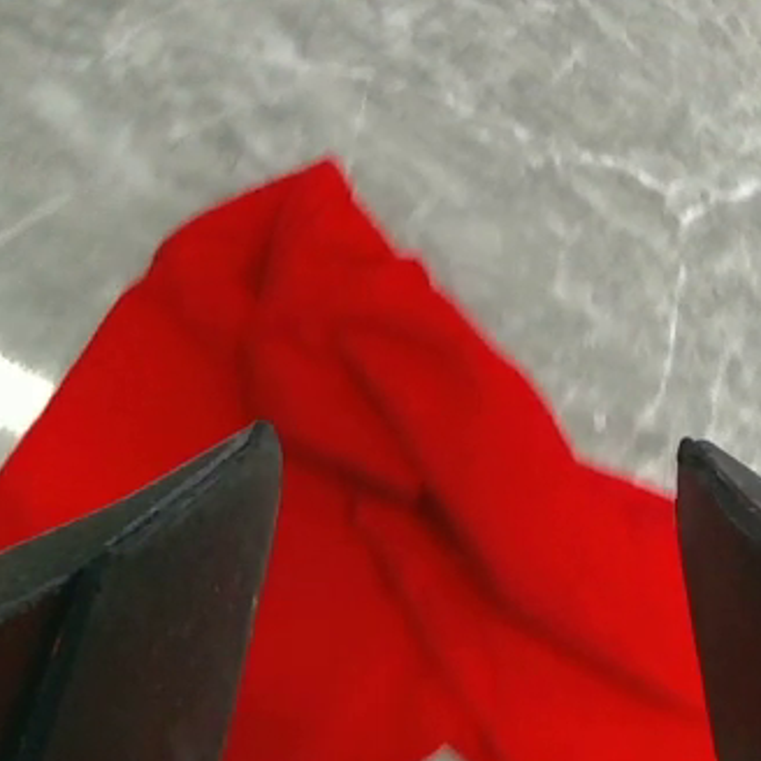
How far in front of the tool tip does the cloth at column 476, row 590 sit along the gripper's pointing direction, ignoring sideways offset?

2.6 in.

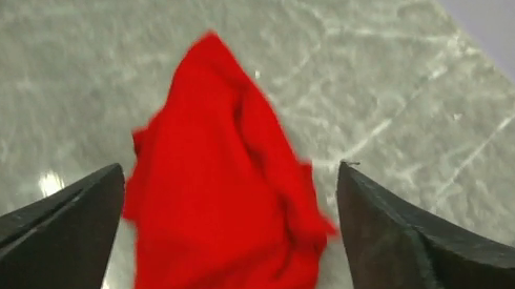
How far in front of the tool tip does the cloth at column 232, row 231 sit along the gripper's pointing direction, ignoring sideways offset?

3.6 in.

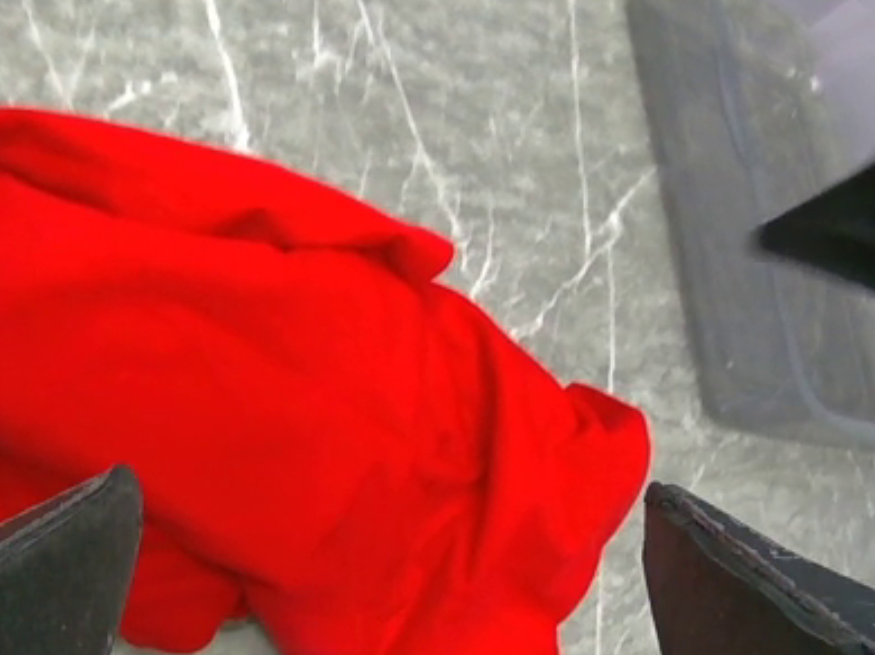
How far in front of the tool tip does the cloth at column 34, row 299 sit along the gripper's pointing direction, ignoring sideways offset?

4.6 in.

